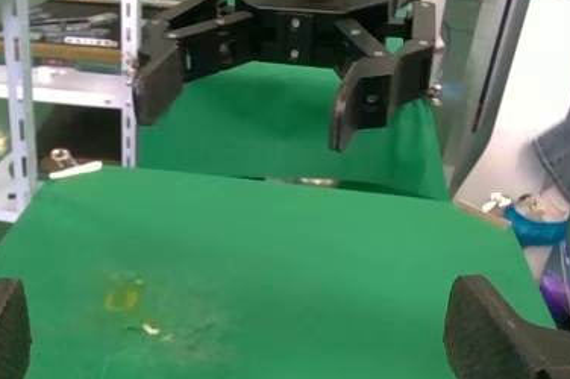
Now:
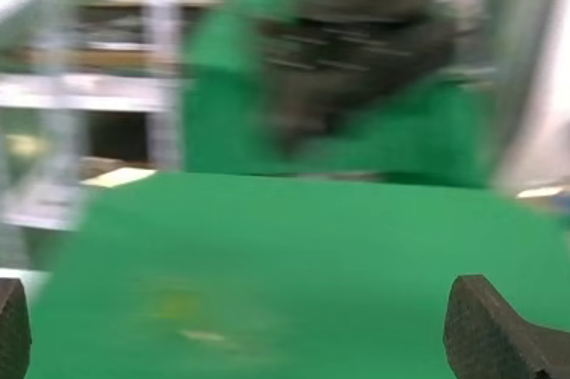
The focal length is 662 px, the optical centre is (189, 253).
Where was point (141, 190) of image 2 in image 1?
[103, 183]
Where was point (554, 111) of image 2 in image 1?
[506, 130]
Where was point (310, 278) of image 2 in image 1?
[268, 278]
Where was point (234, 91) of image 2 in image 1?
[200, 92]
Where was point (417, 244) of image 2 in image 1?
[375, 250]
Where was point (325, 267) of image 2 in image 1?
[284, 268]
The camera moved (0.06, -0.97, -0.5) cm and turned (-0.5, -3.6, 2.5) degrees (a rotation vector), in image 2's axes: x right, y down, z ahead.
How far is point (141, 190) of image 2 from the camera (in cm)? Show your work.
Match in image 1: (103, 183)
Lens distortion: small
With the camera's turn undone = (103, 183) rotated by (0.5, 3.6, -2.5) degrees = (142, 181)
Disparity in y = 181 - 190 = -9 px, too small to triangulate
Depth: about 79.8 cm
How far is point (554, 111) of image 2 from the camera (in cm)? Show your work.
Match in image 1: (506, 130)
Lens distortion: small
With the camera's turn undone = (506, 130) rotated by (0.5, 3.6, -2.5) degrees = (553, 105)
Disparity in y = 105 - 111 = -6 px, too small to triangulate
Depth: about 140.8 cm
